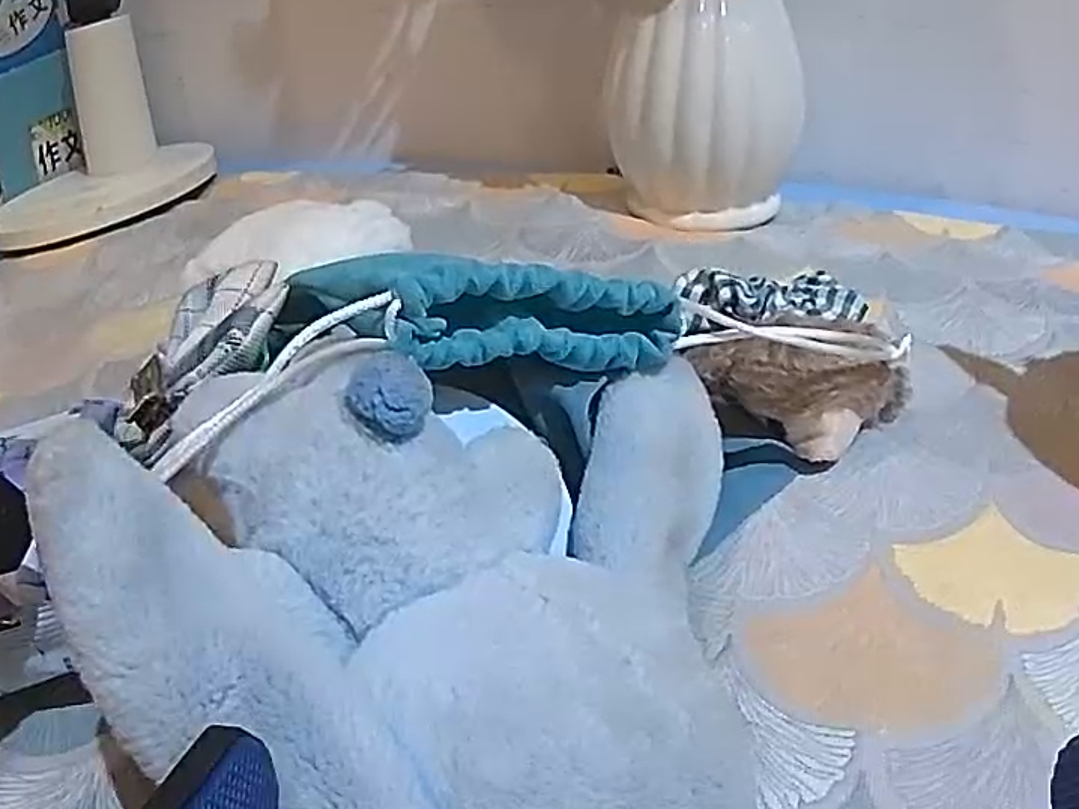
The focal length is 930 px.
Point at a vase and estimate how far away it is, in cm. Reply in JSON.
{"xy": [702, 83], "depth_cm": 36.5}
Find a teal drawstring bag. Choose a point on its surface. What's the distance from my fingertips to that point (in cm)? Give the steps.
Where the fingertips would meet: at (665, 723), depth ~ 12.9 cm
Teal drawstring bag: at (468, 315), depth ~ 19.9 cm
Forward = object depth - fingertip depth = 19.9 - 12.9 = 7.0 cm
Right of the fingertips ~ -4.3 cm
Down from the fingertips ~ -7.0 cm
Total distance = sqrt(forward**2 + right**2 + down**2) = sqrt(7.0**2 + (-4.3)**2 + (-7.0)**2) = 10.8 cm
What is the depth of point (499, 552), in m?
0.16
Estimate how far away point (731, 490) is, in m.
0.25
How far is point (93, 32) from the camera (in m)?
0.45
